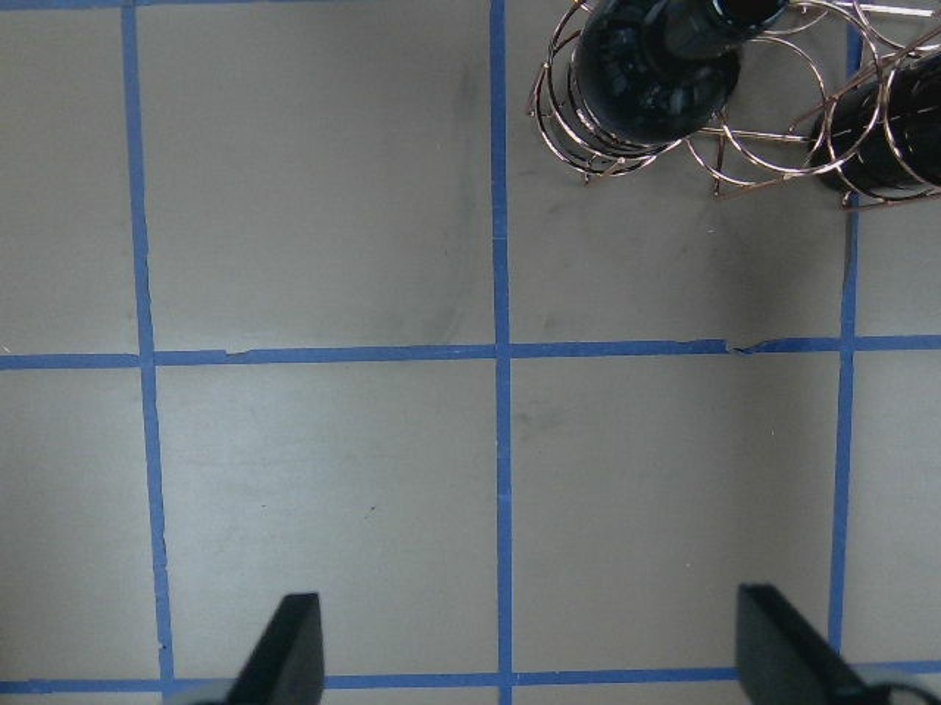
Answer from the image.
The lateral correction needed for the bottle at pixel (655, 62) is to the right.
